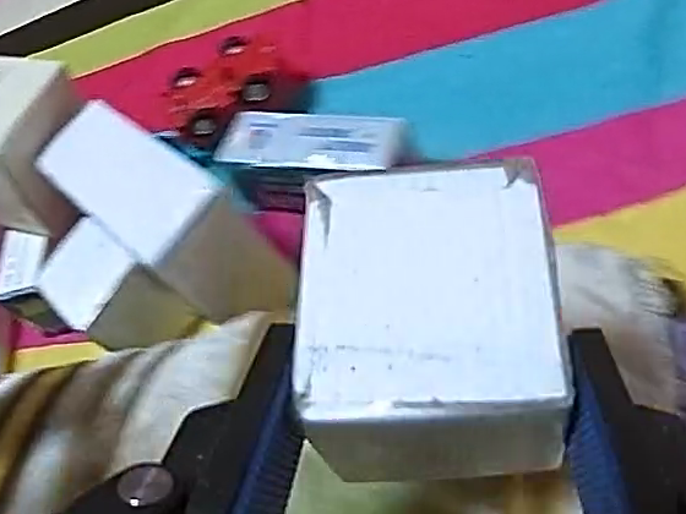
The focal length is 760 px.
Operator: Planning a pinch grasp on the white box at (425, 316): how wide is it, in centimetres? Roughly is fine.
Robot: ~4 cm.
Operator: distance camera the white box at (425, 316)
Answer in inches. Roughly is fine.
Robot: ~4 in.
